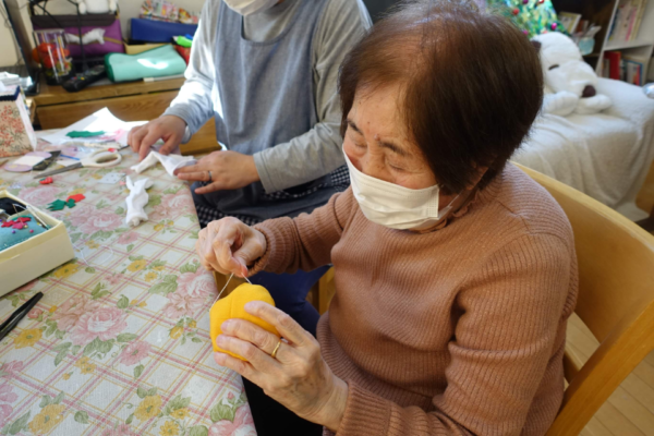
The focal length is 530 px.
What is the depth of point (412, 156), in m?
0.525
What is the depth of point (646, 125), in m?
1.509
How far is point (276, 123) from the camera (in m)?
0.882
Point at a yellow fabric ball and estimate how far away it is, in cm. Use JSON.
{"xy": [239, 312], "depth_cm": 51.4}
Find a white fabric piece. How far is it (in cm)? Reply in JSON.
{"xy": [165, 161], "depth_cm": 82.7}
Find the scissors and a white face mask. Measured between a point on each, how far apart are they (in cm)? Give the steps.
Scissors: pixel (88, 162), depth ≈ 82.7 cm
White face mask: pixel (396, 202), depth ≈ 55.8 cm
Difference in the image plane ≈ 44.9 cm
Depth difference = 82.7 - 55.8 = 26.9 cm
Total distance = sqrt(difference in the image plane^2 + depth difference^2) = sqrt(44.9^2 + 26.9^2) = 52.3 cm
